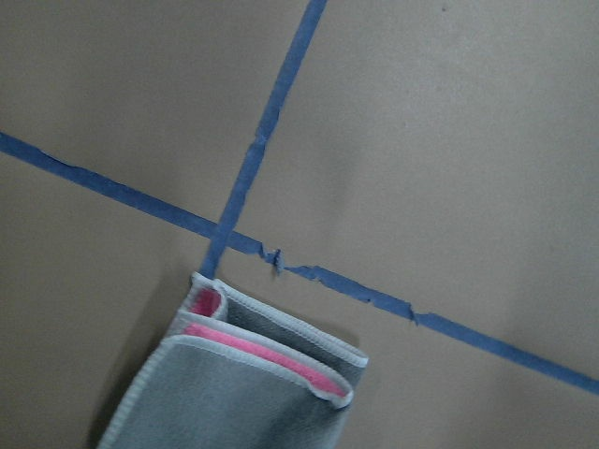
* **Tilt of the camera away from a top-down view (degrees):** 7
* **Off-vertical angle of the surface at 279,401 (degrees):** 81
